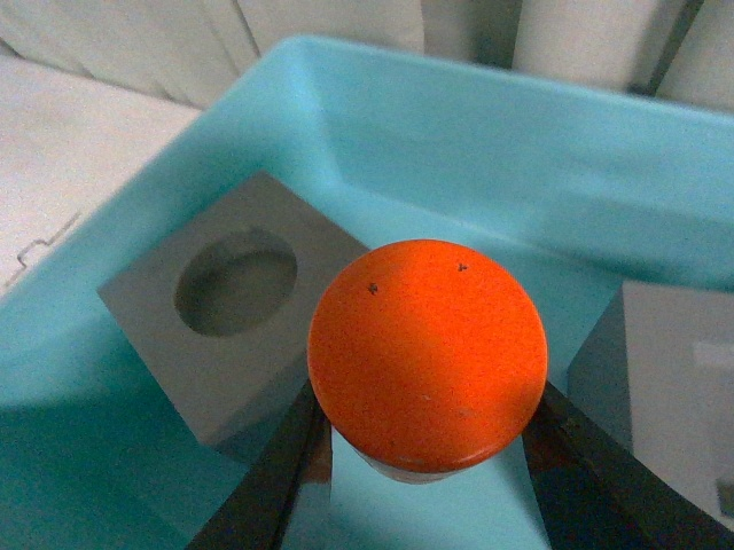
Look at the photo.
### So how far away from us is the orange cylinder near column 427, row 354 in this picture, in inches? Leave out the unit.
3.2

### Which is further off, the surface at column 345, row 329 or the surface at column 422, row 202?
surface at column 422, row 202

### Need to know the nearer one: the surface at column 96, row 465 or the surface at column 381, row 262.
surface at column 381, row 262

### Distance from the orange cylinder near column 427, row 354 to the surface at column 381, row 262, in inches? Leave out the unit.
0.8

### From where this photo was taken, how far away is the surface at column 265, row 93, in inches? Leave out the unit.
9.3

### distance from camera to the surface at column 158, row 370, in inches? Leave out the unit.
6.5

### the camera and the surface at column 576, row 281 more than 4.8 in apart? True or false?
True.

